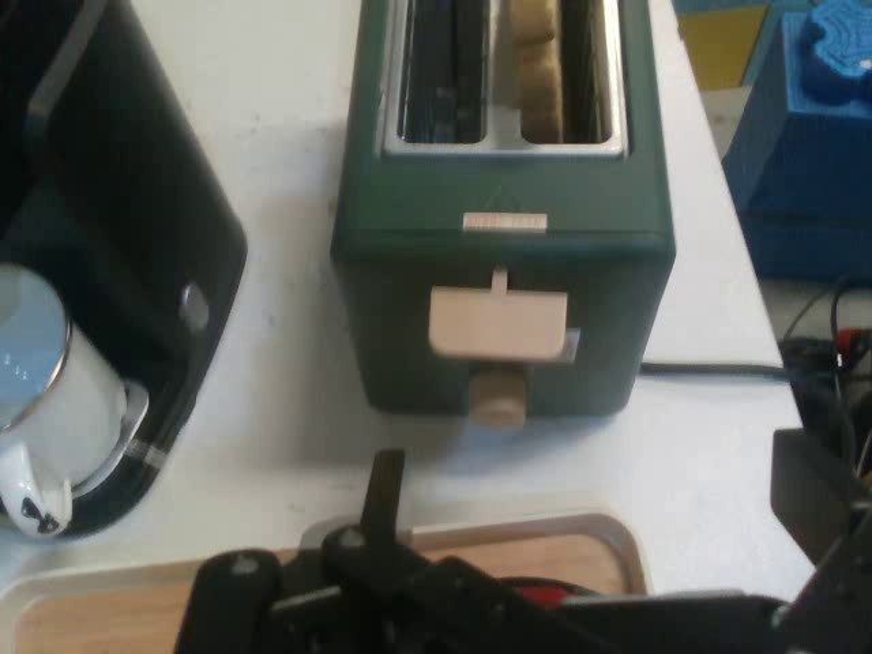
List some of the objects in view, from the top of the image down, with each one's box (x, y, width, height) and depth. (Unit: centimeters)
1. black coffee machine: [0, 0, 247, 534]; 33.6 cm
2. green toaster: [332, 0, 344, 426]; 30.5 cm
3. bread slice: [510, 0, 55, 143]; 30.0 cm
4. blue plastic box: [723, 0, 149, 279]; 90.2 cm
5. white mug: [0, 263, 127, 274]; 34.9 cm
6. wooden tray: [0, 515, 646, 139]; 38.5 cm

